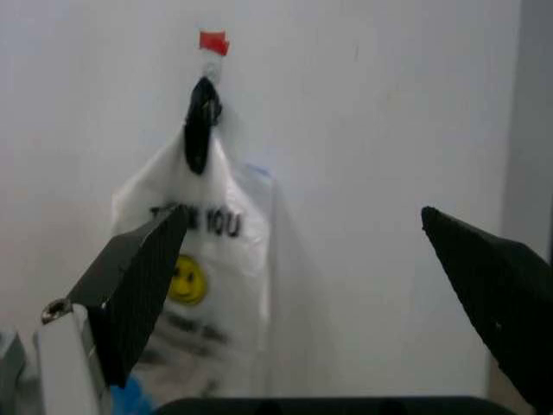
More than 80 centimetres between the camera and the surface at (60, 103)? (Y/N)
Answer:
N
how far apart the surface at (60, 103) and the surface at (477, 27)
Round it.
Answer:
78 centimetres
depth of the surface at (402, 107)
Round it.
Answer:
46 centimetres
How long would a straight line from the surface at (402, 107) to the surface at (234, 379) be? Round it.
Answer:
43 centimetres
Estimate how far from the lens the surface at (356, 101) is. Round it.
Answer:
47 centimetres
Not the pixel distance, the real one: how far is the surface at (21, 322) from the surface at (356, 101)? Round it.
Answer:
75 centimetres
